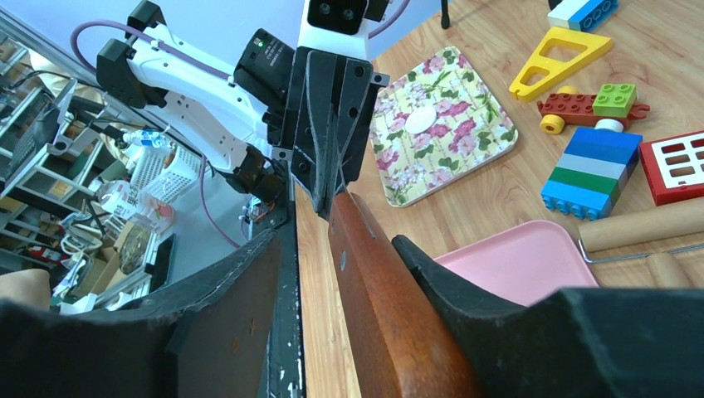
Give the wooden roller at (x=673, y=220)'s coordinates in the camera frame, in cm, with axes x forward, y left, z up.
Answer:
[32.5, -29.9, -2.1]
